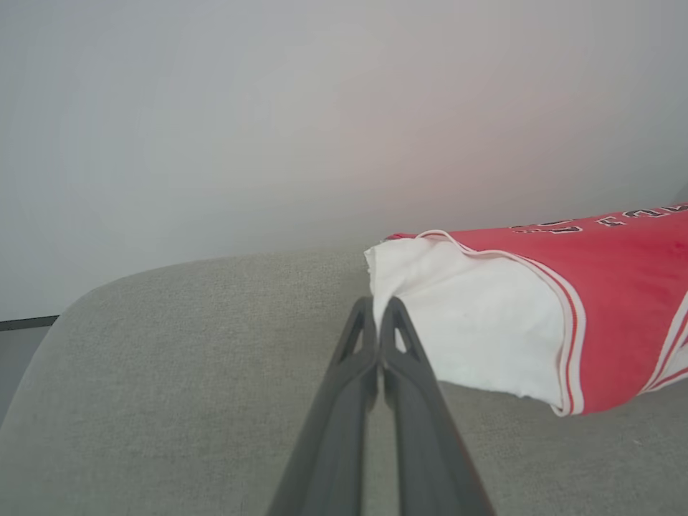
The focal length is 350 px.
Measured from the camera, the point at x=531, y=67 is 36.3 centimeters away.
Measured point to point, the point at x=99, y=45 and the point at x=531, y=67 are 46.4 centimeters apart.
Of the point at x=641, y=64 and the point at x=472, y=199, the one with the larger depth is the point at x=472, y=199.
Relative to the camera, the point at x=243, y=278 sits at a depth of 33.3 centimeters.
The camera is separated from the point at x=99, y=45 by 37.7 centimeters.
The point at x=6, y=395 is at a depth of 66.1 centimeters.
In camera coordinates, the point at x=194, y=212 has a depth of 53.6 centimeters.
